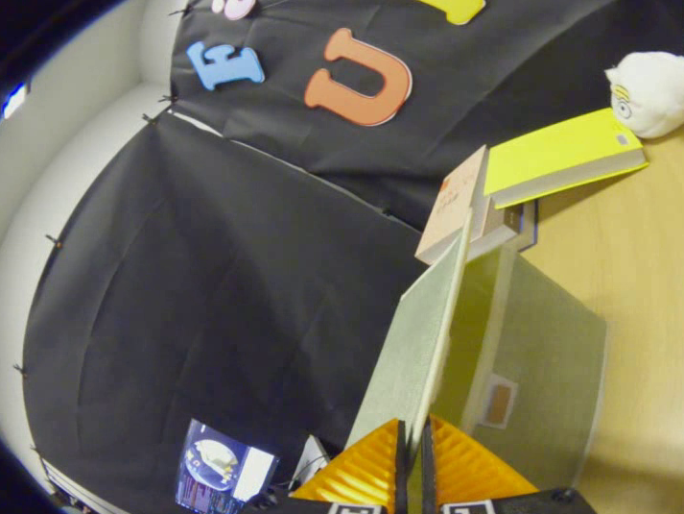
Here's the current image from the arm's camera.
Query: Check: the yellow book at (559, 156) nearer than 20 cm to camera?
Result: no
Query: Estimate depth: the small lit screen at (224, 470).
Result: 69.3 cm, roughly.
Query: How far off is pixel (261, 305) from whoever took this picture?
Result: Around 96.3 cm.
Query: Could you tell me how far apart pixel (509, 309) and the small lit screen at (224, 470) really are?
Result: Roughly 101.8 cm in a straight line.
